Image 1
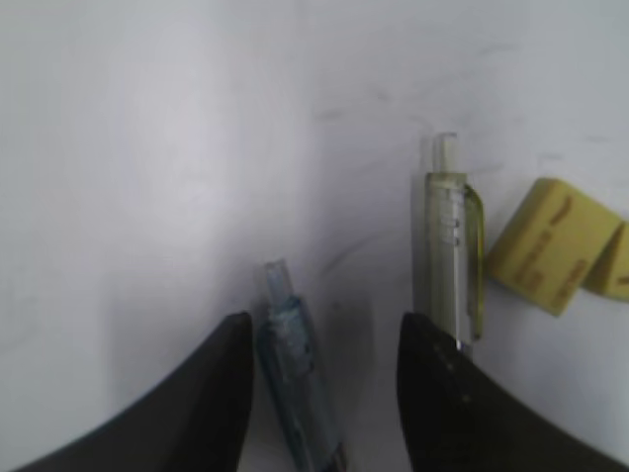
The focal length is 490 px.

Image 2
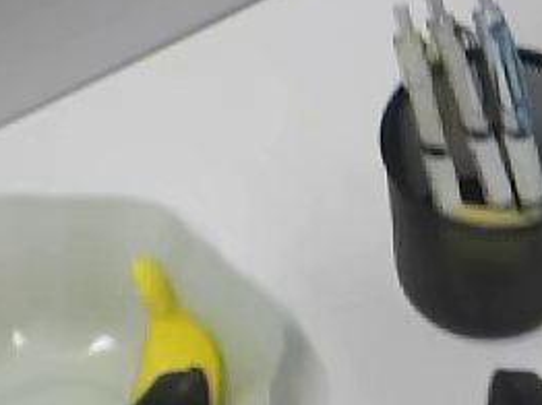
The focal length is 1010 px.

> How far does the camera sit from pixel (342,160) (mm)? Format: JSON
{"estimate_mm": 470}
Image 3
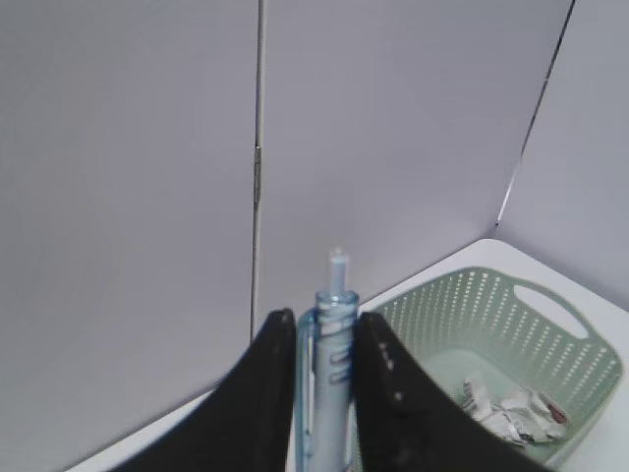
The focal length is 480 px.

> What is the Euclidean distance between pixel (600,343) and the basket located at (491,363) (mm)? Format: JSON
{"estimate_mm": 108}
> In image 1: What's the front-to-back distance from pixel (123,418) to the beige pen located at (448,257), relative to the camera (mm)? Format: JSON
{"estimate_mm": 57}
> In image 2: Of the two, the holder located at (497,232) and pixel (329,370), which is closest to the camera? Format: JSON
{"estimate": "holder located at (497,232)"}
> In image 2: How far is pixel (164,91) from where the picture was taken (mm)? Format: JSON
{"estimate_mm": 506}
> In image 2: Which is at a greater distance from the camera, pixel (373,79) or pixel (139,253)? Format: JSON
{"estimate": "pixel (373,79)"}
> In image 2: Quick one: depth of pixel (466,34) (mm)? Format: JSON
{"estimate_mm": 382}
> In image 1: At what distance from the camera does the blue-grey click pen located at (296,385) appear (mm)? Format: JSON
{"estimate_mm": 135}
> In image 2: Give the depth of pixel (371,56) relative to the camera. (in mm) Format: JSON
{"estimate_mm": 498}
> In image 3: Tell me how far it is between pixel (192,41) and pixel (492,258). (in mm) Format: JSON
{"estimate_mm": 490}
